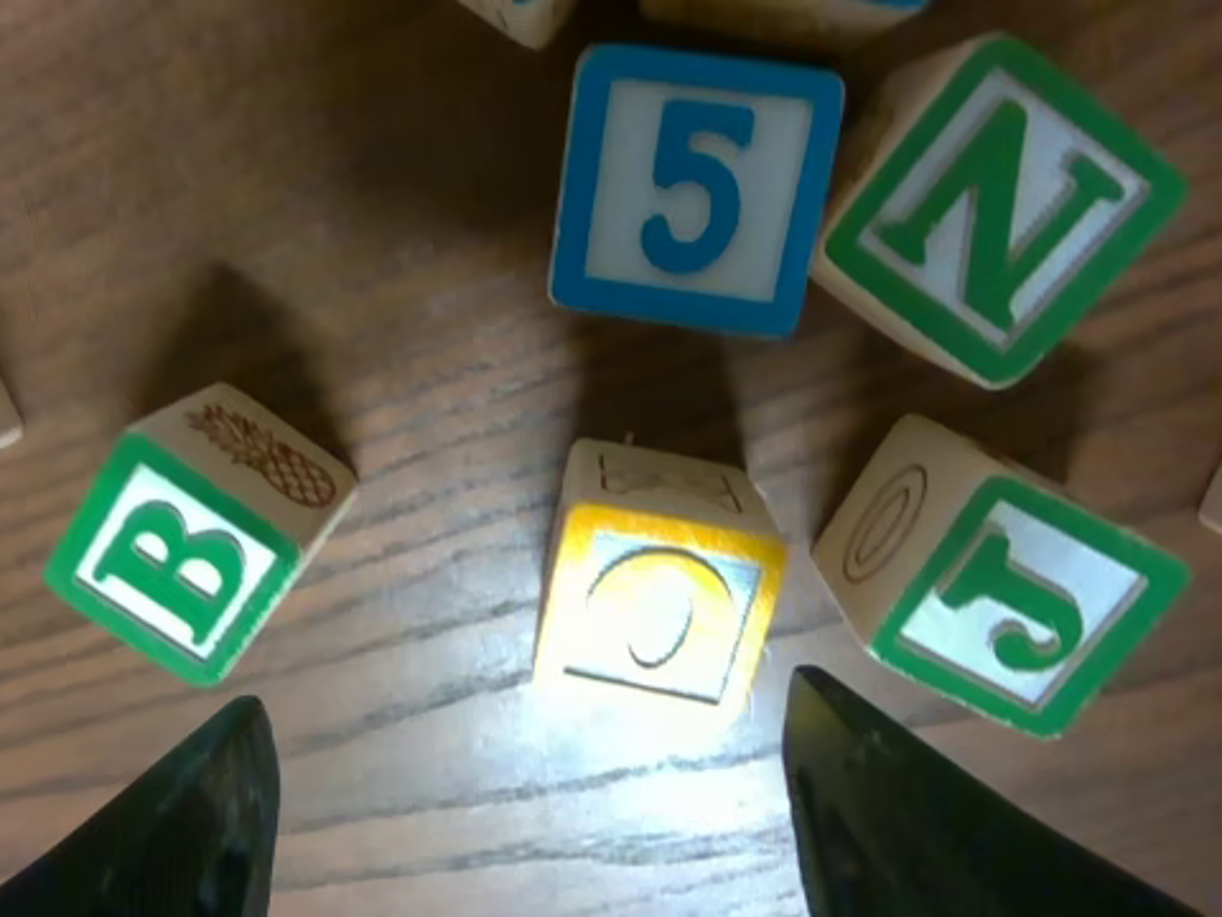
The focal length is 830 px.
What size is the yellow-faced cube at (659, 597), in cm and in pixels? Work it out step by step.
Actual size ≈ 3.7 cm
Opposite edges: (639, 702), (687, 460)
Apparent size = √((687 - 639)² + (702 - 460)²) = 247 px
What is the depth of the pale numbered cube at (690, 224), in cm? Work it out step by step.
Actual size ≈ 2.9 cm
Opposite edges: (676, 323), (714, 58)
Apparent size = √((714 - 676)² + (323 - 58)²) = 268 px
Depth = focal length · actual size / apparent size = 830 · 2.9 / 268 = 9.0 cm
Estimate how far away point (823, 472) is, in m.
0.134
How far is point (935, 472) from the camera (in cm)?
11.2
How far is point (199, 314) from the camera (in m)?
0.137
